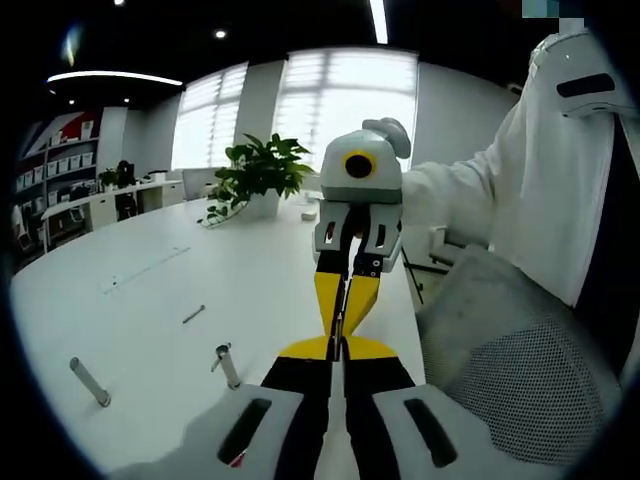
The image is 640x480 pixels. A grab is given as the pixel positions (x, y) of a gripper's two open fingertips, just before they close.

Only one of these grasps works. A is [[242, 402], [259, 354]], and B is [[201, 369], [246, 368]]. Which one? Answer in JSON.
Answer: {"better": "B", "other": "misses"}

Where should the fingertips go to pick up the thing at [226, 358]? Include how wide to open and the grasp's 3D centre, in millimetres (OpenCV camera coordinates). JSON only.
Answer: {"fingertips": [[217, 394], [232, 348]], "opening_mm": 63, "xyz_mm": [-109, 129, 163]}

